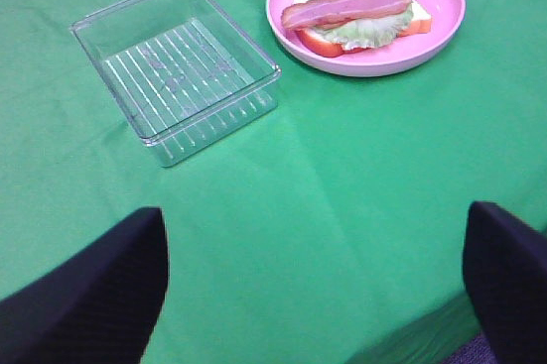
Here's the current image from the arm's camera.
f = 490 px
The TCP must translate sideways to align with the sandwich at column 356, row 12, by 0.05 metres right.
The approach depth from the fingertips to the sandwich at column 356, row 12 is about 0.41 metres.
